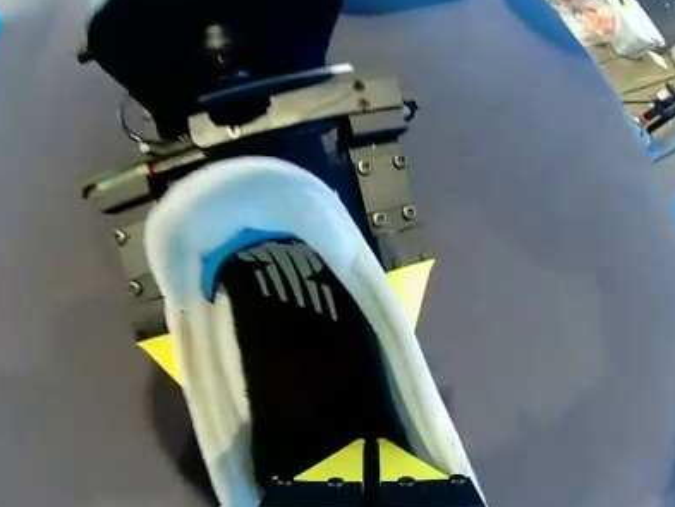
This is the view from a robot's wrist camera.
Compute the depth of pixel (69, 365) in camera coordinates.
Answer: ~16.7 centimeters
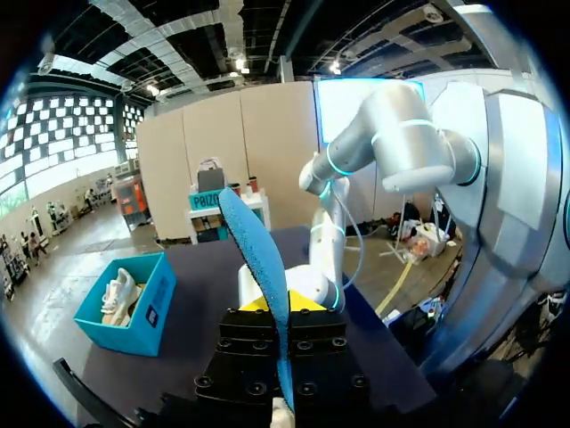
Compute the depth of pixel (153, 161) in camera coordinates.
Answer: ~201.0 centimeters
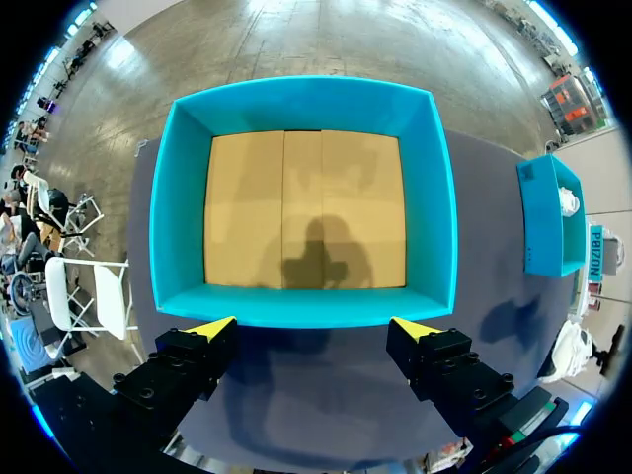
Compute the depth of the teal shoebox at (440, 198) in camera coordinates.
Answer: ~22.5 centimeters
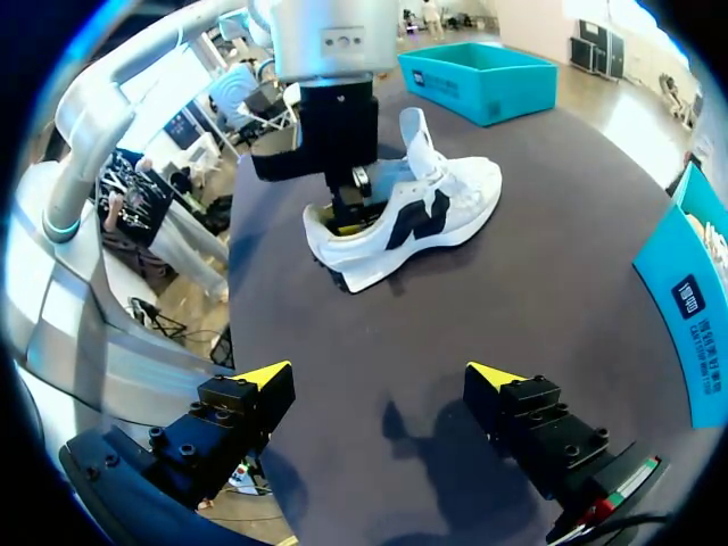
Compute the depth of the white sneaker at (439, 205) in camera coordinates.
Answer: ~27.4 centimeters
